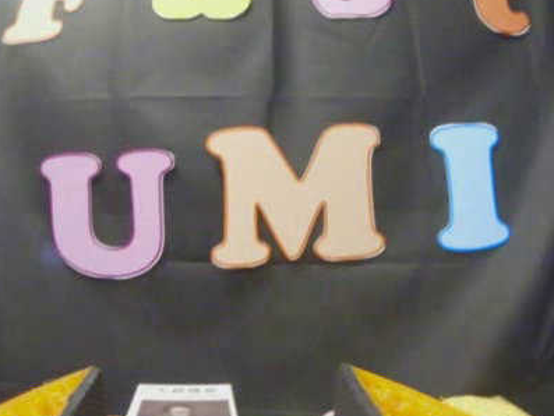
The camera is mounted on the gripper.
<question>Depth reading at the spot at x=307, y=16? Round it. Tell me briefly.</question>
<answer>Around 100 centimetres.</answer>
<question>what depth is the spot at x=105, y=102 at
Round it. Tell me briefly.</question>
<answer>That's 98 centimetres.</answer>
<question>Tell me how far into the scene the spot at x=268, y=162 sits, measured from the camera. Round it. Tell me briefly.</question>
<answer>Somewhere near 97 centimetres.</answer>
